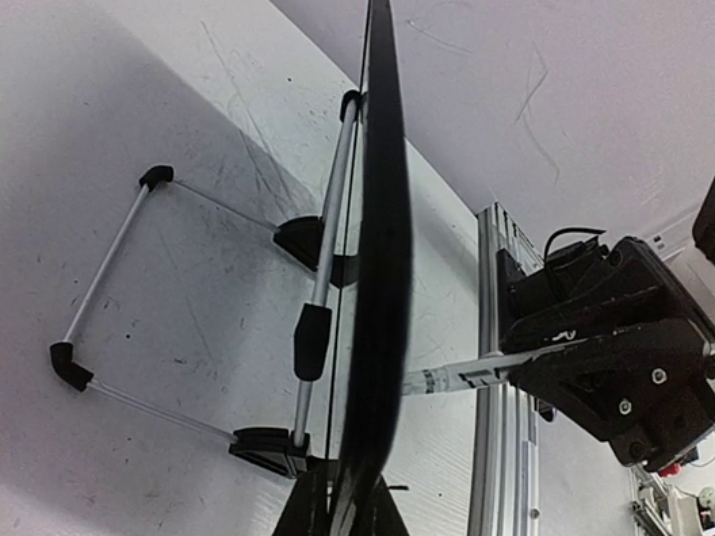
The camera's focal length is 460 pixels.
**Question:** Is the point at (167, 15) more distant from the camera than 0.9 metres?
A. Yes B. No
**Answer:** B. No

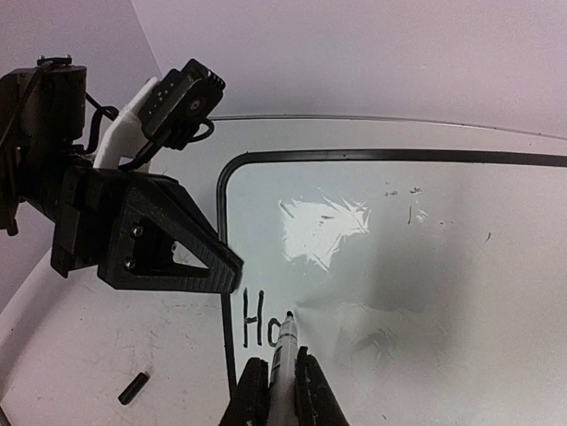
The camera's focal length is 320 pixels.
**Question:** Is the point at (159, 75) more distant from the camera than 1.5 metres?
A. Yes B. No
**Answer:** B. No

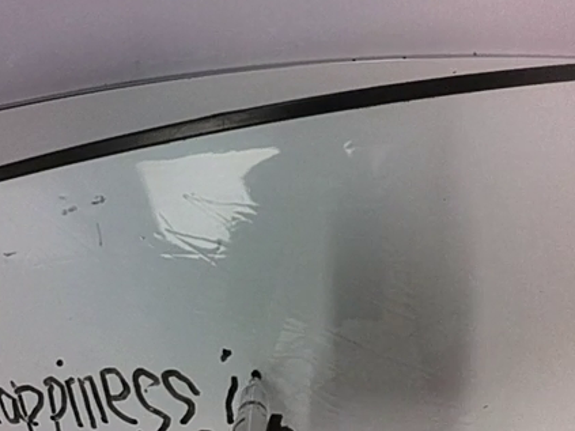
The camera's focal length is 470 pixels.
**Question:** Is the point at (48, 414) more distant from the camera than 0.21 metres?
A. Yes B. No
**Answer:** B. No

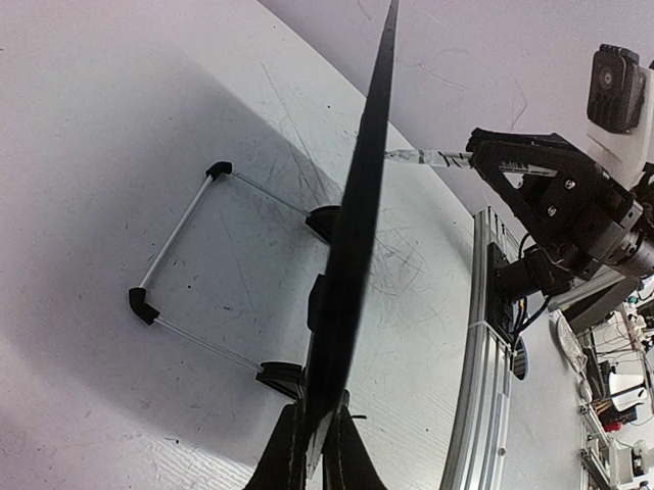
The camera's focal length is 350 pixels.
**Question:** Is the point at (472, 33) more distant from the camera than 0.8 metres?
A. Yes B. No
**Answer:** B. No

